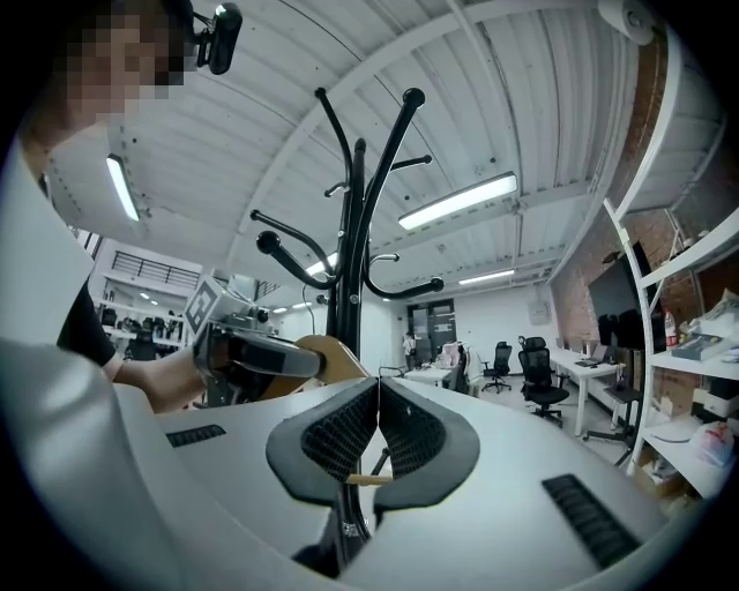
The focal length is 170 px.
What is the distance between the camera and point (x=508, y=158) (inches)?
47.5 in
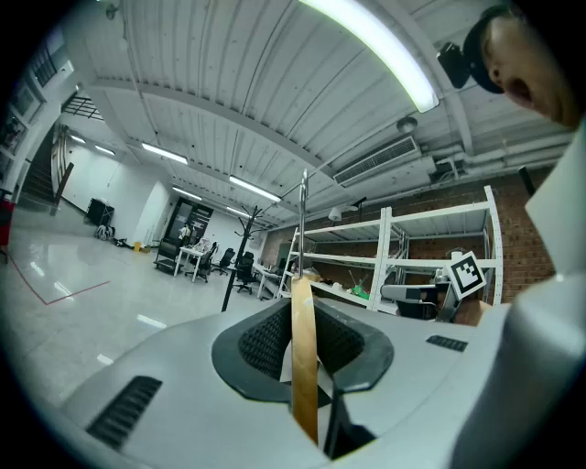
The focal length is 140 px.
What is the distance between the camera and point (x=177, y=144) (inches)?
88.1 in
